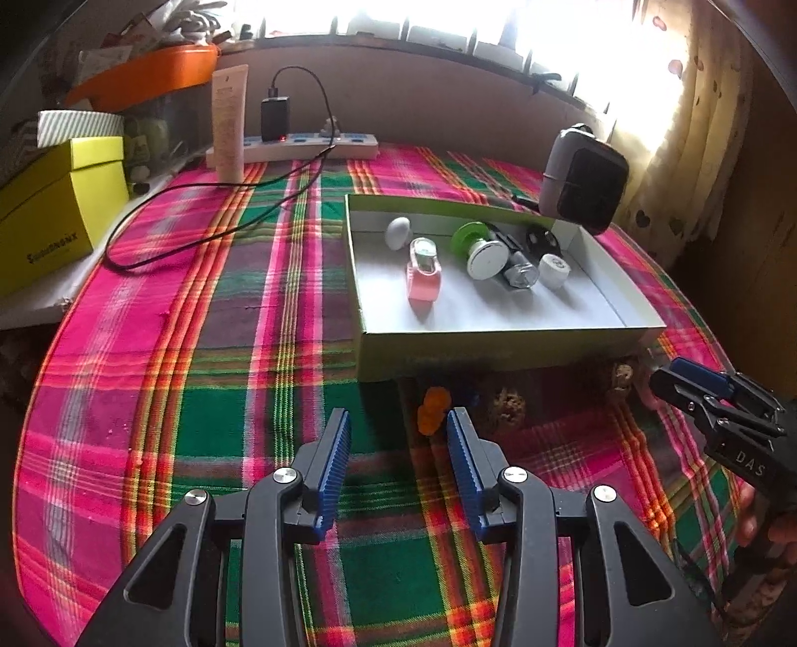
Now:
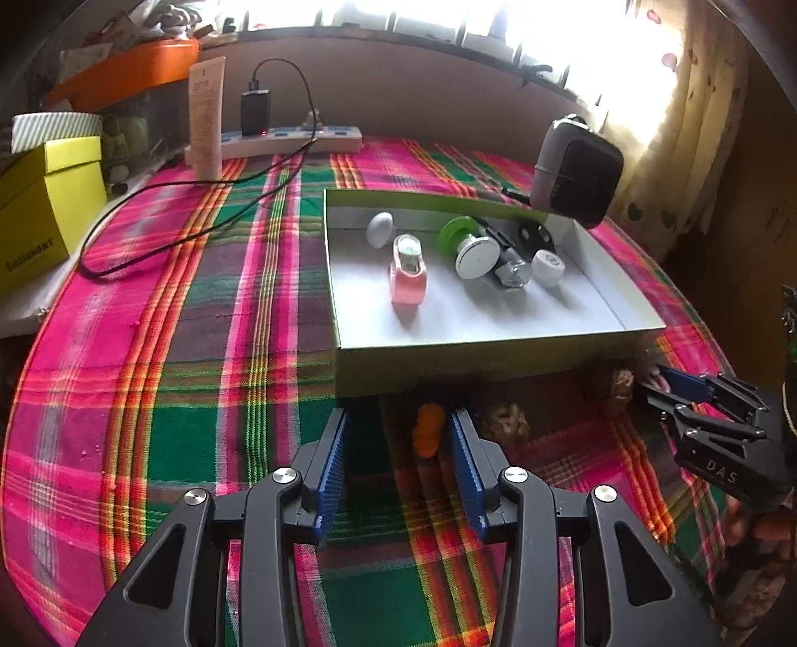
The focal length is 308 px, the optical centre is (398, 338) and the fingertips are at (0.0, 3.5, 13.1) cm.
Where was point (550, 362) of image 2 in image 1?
[554, 355]
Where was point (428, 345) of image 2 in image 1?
[442, 335]
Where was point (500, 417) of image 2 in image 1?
[506, 403]
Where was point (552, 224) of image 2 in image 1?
[559, 229]
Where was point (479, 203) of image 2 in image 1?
[490, 209]
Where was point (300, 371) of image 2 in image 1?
[325, 357]
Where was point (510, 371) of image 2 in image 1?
[516, 362]
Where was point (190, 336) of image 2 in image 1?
[219, 325]
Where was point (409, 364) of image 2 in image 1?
[424, 354]
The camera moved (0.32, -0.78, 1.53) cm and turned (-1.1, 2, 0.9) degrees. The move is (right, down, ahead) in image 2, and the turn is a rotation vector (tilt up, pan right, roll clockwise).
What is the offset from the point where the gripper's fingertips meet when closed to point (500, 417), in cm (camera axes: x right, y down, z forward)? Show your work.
In image 1: (506, 403)
Lens distortion: too large to triangulate
Estimated depth ≈ 11.9 cm
Right of the camera ≈ 4.2 cm
Down from the camera ≈ 3.3 cm
From the fingertips = (right, down, depth) - fingertips = (4.2, 3.3, 11.9) - (0.0, 3.5, 13.1) = (4.2, -0.2, -1.2) cm
Between the fingers? maybe
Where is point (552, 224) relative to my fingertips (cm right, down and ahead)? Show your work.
In image 1: (559, 229)
Lens distortion: too large to triangulate
Estimated depth ≈ 25.7 cm
Right of the camera ≈ 15.0 cm
Down from the camera ≈ -11.1 cm
From the fingertips = (right, down, depth) - fingertips = (15.0, -11.1, 25.7) - (0.0, 3.5, 13.1) = (15.0, -14.6, 12.6) cm
Between the fingers? no
